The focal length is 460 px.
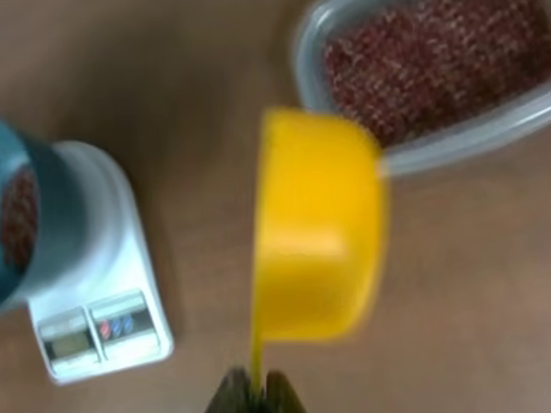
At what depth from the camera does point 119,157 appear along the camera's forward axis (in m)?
0.446

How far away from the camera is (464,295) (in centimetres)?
32.1

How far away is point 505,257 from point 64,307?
387mm

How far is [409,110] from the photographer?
0.974 ft

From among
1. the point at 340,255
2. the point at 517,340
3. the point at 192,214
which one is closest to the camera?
the point at 340,255

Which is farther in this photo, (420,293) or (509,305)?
(420,293)

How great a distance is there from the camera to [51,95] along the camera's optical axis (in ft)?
1.596

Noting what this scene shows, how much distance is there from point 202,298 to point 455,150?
246 mm

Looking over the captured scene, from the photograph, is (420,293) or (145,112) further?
(145,112)

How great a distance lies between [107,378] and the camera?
0.440 meters

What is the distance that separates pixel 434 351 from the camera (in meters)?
0.327

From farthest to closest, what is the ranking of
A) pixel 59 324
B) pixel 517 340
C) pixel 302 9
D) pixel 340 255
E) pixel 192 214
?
1. pixel 59 324
2. pixel 192 214
3. pixel 302 9
4. pixel 517 340
5. pixel 340 255

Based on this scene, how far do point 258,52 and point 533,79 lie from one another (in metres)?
0.212

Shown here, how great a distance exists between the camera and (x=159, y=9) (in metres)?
0.435

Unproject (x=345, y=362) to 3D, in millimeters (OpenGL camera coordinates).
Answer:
(54, -121, -351)

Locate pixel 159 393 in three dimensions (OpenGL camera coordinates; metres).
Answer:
(-0.108, -0.175, -0.416)

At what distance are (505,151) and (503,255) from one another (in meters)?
0.071

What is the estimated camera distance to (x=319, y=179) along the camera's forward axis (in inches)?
4.18

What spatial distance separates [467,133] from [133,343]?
32.6 cm

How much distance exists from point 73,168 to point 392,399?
326 mm

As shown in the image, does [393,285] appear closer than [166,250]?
Yes

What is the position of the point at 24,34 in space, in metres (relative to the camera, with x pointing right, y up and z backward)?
(-0.280, 0.192, -0.507)

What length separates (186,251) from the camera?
41.1cm
